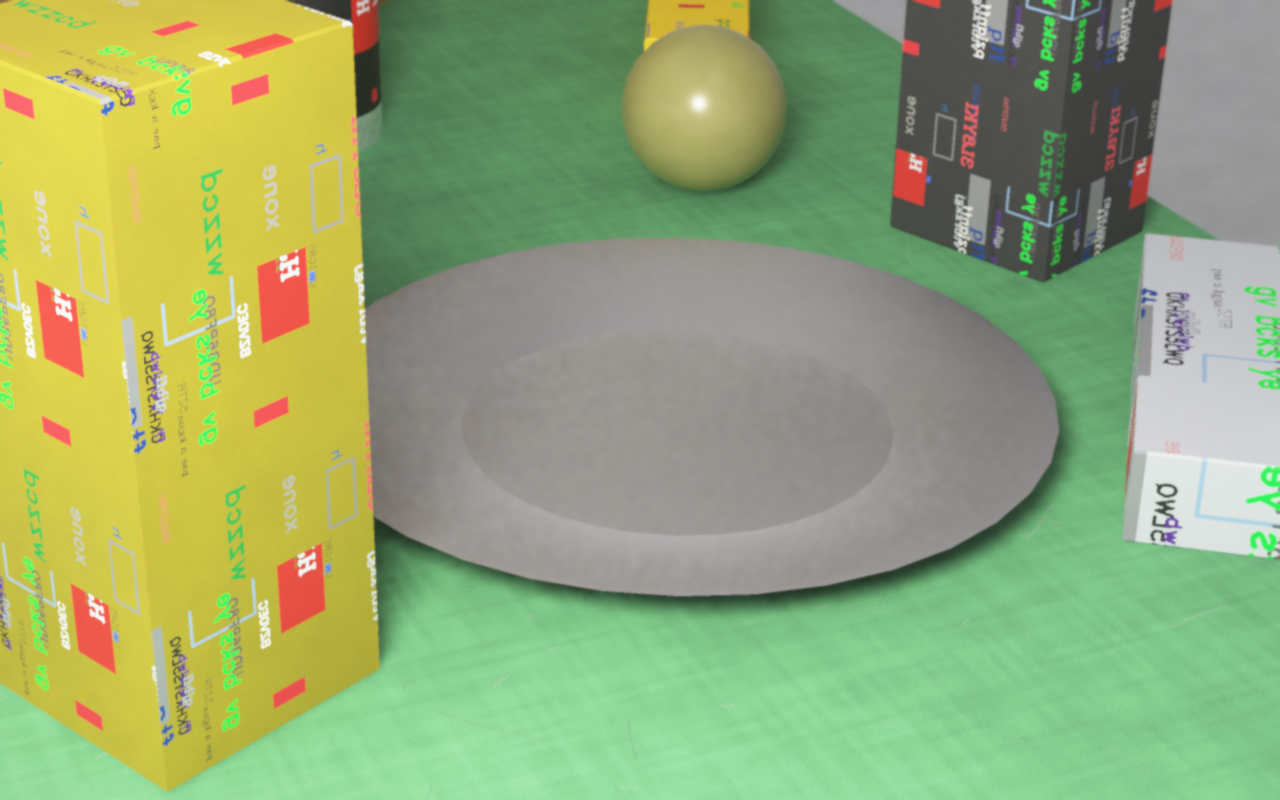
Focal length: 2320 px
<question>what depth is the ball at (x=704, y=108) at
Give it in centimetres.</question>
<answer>90.4 centimeters.</answer>
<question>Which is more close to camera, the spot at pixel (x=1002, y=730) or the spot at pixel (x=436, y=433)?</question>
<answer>The spot at pixel (x=1002, y=730).</answer>
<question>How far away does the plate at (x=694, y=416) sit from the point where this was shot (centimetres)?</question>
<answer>76.8 centimeters.</answer>
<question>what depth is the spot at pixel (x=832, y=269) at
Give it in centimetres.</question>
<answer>84.6 centimeters.</answer>
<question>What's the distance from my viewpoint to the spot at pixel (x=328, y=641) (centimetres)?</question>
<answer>62.1 centimeters.</answer>
